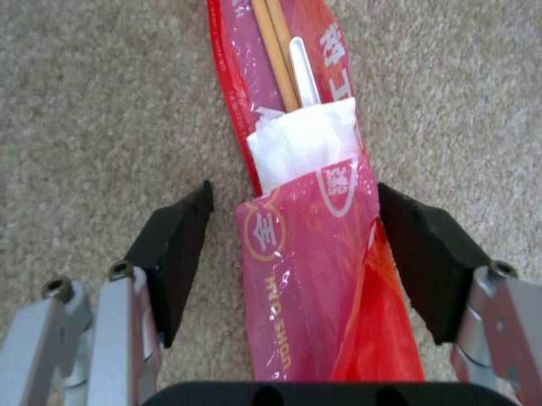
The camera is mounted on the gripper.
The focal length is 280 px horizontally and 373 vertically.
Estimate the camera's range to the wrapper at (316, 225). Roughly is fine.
Its depth is about 11 centimeters.
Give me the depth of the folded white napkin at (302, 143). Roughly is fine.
11 centimeters from the camera.
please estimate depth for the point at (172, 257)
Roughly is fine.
Depth: 9 centimeters.
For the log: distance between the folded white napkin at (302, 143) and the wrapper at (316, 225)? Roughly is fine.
Best guess: 3 centimeters.
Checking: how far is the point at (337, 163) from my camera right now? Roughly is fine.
11 centimeters, roughly.
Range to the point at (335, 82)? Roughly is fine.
12 centimeters or so.
